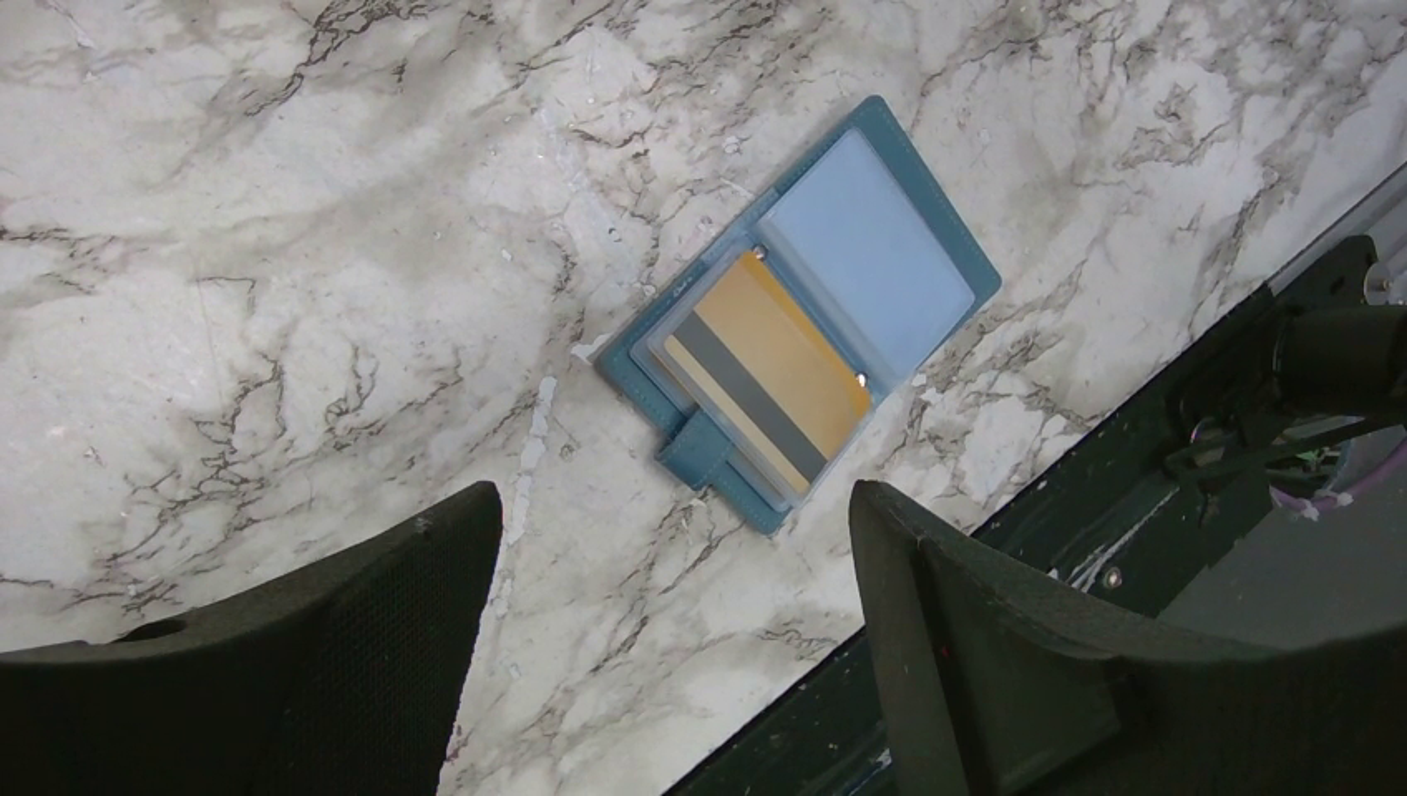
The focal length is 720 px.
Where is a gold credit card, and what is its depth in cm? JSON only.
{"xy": [749, 349], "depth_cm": 27.6}
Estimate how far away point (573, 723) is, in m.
0.282
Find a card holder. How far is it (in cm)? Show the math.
Position in the image: (803, 315)
Endpoints: (721, 232), (886, 396)
Size in the image = sqrt((886 - 721)^2 + (396 - 232)^2) = 233 px
True size ≈ 10.1 cm
Distance from the camera = focal length * true size / size in the image = 720 * 10.1 / 233 = 31.2 cm
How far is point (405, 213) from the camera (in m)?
0.240
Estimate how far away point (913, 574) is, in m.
0.107
